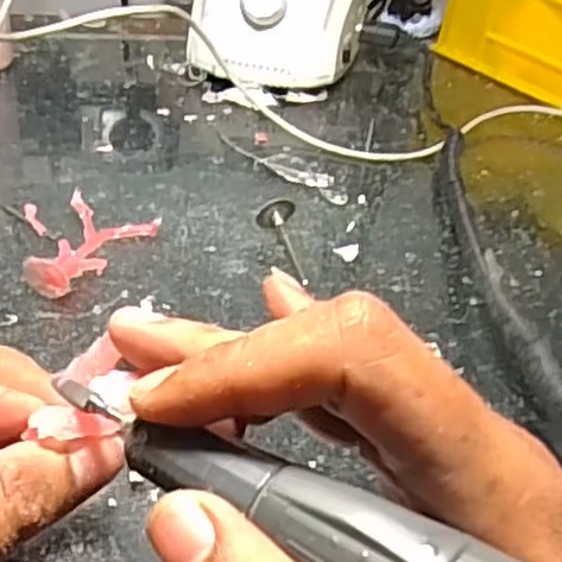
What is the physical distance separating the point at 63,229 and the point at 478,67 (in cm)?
34.3

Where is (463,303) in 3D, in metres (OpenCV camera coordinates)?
(0.087, 0.011, 0.395)

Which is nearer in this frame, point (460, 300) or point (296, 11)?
point (460, 300)

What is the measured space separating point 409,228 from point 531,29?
0.680ft

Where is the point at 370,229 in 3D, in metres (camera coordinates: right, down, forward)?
(0.046, -0.026, 0.428)

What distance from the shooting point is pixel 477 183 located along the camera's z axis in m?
0.479

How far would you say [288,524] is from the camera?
0.480 feet

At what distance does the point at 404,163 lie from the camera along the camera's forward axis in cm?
48.5

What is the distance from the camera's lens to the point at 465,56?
595 millimetres

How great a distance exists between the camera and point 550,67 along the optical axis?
559 mm

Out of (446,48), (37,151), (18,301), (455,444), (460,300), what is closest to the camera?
(455,444)

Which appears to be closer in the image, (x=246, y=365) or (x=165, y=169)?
(x=246, y=365)

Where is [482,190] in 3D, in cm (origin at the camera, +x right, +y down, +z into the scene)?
(11.4, -5.1, 47.2)

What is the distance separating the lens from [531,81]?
57.3 cm

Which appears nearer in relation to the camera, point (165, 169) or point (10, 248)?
point (10, 248)

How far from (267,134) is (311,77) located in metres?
0.060

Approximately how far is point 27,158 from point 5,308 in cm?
12.2

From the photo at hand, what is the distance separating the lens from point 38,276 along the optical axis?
1.131 feet

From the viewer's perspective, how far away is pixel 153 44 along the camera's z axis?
56.5 centimetres

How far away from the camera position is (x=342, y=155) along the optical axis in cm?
48.5

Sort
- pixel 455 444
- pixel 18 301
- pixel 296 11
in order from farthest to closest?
1. pixel 296 11
2. pixel 18 301
3. pixel 455 444

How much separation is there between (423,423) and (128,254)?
0.261 m

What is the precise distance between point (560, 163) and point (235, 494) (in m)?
0.419
